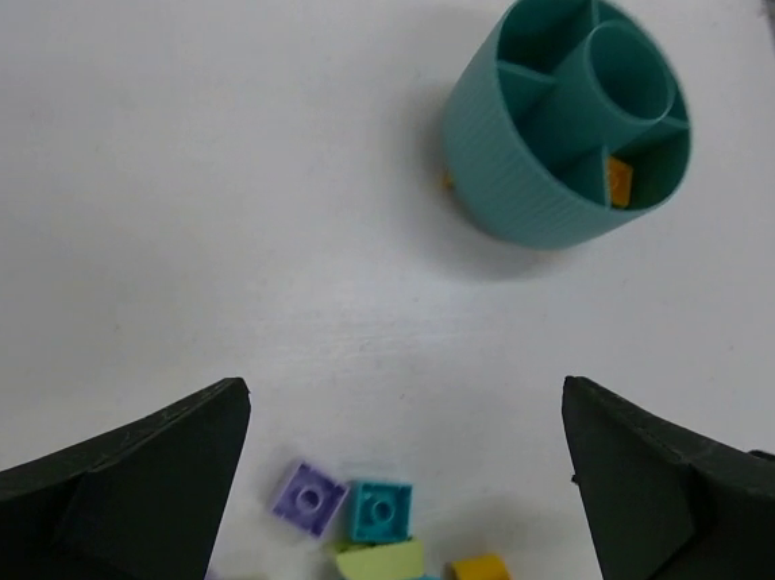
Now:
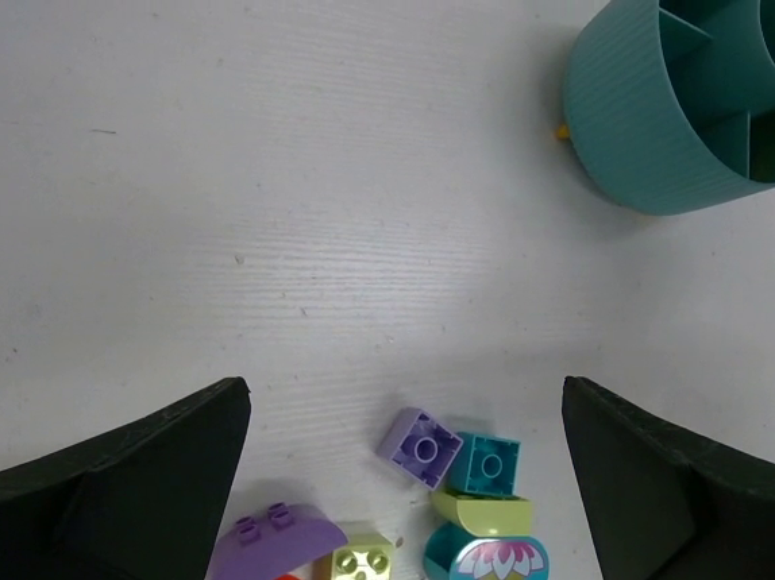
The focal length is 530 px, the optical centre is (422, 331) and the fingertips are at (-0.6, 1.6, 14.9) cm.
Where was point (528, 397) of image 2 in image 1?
[425, 439]
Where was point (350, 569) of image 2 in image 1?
out of view
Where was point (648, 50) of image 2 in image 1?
[492, 98]
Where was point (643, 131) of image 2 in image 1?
[503, 173]
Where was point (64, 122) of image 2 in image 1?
out of view
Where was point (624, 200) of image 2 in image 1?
[511, 239]
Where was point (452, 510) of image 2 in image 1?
[337, 560]
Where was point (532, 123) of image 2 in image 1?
[417, 175]
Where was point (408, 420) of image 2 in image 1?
[291, 471]
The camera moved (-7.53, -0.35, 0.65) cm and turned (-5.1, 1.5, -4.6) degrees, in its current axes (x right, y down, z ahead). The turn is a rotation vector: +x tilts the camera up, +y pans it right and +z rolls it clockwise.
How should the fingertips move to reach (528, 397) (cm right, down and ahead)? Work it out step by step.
In image 1: (425, 439)
Lens distortion: small
Corrected for the turn = (425, 439) rotated by (5.1, -1.5, 4.6) degrees = (405, 390)
Disparity in x = 405 - 528 = -123 px
Pixels from centre = 405 - 422 = -17 px
Depth = (focal length * move right - pixels from centre * move ahead) / disparity = (530 * (-7.53) - (-17) * 0.65) / (-123) = (-3990.9 - (-11.05)) / (-123) = -3979.85 / (-123) = 32.4 cm
Right of the camera = (x - centre x) * depth / focal length = (528 - 422) * 32.4 / 530 = 6.5 cm
Down from the camera = (y - centre y) * depth / focal length = (397 - 331) * 32.4 / 530 = 4.0 cm
From the fingertips = (right, down, depth) - fingertips = (6.5, 4.0, 32.4) - (-0.6, 1.6, 14.9) = (7.1, 2.4, 17.5) cm
Would the fingertips close on that exact spot? no
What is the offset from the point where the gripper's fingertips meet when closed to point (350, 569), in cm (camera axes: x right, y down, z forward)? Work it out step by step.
In image 1: out of view, so can't triangulate
Depth ≈ 25.8 cm
Right of the camera = (x - centre x) * depth / focal length = (350 - 422) * 25.8 / 530 = -3.5 cm
Down from the camera = (y - centre y) * depth / focal length = (569 - 331) * 25.8 / 530 = 11.6 cm
From the fingertips = (right, down, depth) - fingertips = (-3.5, 11.6, 25.8) - (-0.6, 1.6, 14.9) = (-2.9, 10.0, 10.9) cm
Would the fingertips close on that exact spot? no
